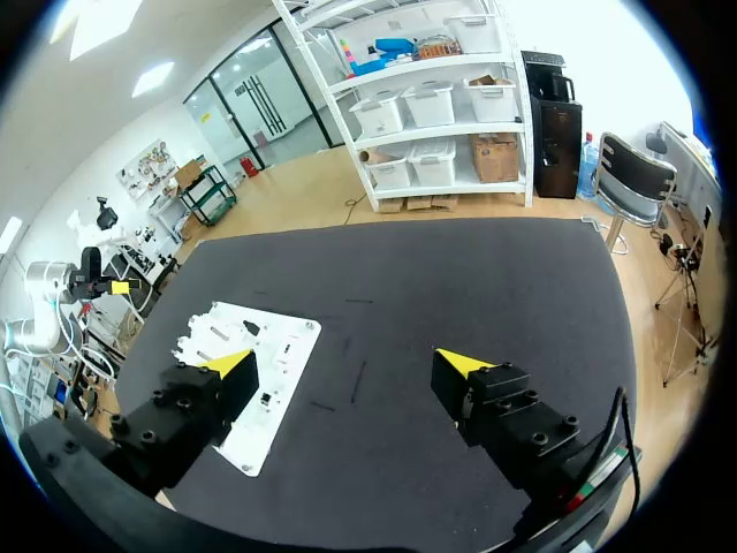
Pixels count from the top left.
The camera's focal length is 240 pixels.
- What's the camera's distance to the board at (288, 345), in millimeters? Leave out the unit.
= 316
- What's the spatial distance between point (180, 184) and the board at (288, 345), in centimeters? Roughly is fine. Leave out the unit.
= 337
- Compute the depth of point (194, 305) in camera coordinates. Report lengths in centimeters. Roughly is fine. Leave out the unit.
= 53
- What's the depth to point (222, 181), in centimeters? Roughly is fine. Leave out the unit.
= 285
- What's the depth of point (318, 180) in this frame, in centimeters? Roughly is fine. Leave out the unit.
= 244
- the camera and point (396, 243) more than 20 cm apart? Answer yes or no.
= yes
